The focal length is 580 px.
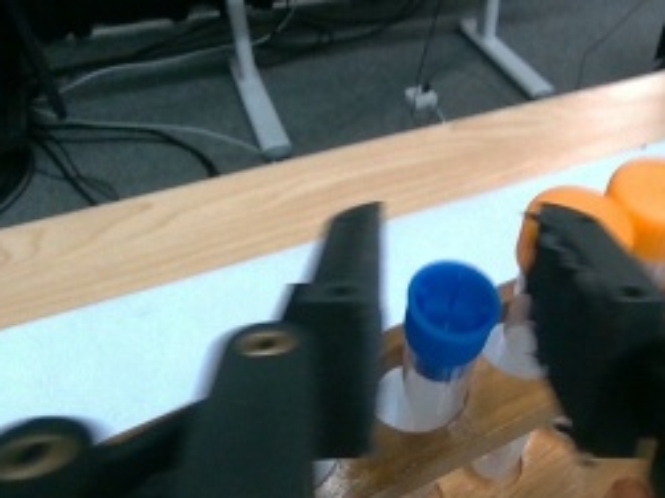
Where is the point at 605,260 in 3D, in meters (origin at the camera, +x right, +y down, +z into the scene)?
(0.039, 0.002, 0.078)

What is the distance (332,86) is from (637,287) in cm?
159.4

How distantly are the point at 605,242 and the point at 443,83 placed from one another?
1.59m

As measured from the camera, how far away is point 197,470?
0.05m

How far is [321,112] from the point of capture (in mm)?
1505

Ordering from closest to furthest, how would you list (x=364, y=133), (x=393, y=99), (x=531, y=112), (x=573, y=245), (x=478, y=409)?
(x=573, y=245)
(x=478, y=409)
(x=531, y=112)
(x=364, y=133)
(x=393, y=99)

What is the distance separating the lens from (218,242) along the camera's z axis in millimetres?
316

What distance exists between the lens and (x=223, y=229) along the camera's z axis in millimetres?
323

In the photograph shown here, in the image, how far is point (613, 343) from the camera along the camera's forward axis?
0.229ft

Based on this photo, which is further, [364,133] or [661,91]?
[364,133]

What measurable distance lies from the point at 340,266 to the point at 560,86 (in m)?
1.66

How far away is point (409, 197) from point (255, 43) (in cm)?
155.9

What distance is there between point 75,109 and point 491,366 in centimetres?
165.2

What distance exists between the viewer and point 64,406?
228mm

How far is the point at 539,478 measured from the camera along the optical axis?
177 millimetres

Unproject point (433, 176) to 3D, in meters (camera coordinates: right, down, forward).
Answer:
(0.062, -0.045, 0.346)

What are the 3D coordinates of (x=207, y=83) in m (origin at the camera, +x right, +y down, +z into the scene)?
(-0.339, -0.461, 1.634)

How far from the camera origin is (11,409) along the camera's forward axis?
0.23m

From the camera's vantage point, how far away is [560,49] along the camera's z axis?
5.564ft

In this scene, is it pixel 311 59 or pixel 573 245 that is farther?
pixel 311 59

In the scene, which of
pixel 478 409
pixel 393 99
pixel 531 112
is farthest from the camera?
pixel 393 99

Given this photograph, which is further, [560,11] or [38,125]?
[560,11]

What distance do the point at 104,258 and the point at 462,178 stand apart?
20.4 centimetres
